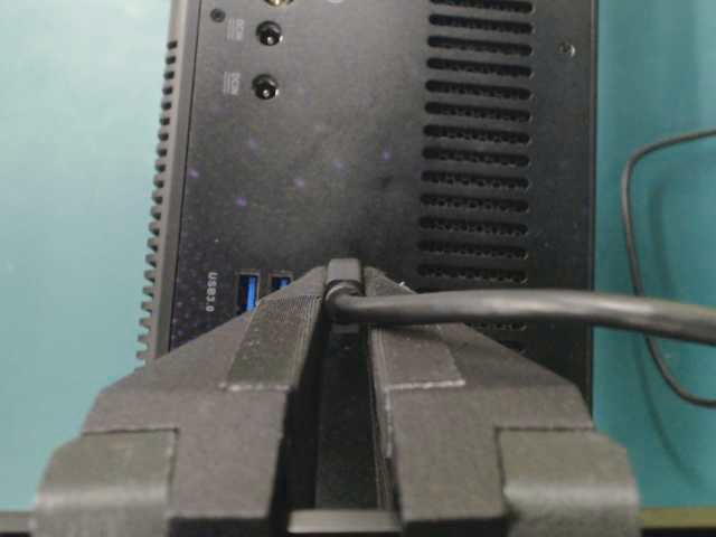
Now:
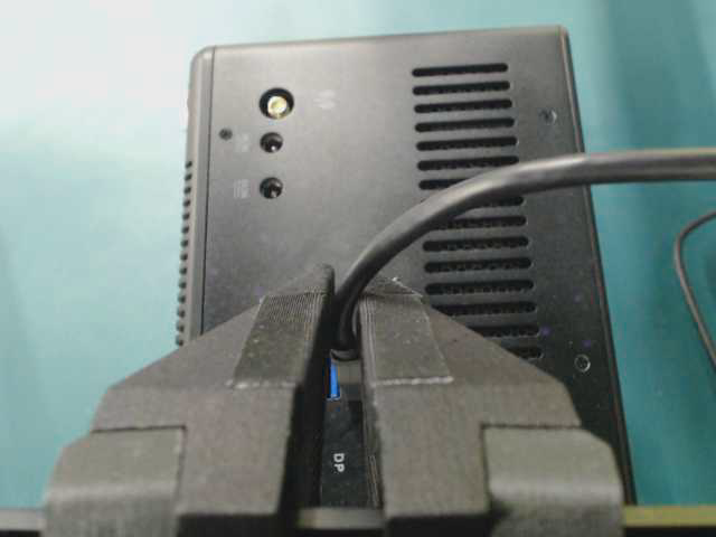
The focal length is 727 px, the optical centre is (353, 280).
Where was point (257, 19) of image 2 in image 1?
out of view
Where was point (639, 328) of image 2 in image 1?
hidden
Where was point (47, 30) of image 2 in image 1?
out of view
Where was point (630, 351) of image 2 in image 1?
hidden
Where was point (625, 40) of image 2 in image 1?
out of view
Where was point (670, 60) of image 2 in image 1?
out of view
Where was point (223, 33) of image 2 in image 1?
out of view
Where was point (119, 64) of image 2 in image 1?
out of view
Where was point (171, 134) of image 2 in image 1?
out of view
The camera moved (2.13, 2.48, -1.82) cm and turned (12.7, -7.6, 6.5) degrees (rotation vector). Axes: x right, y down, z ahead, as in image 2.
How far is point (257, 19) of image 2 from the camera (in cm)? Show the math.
Same point in image 1: out of view, so can't triangulate
Depth by eye: about 44.5 cm
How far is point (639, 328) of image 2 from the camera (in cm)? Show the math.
Same point in image 1: hidden, so can't triangulate
Depth by eye: about 39.1 cm
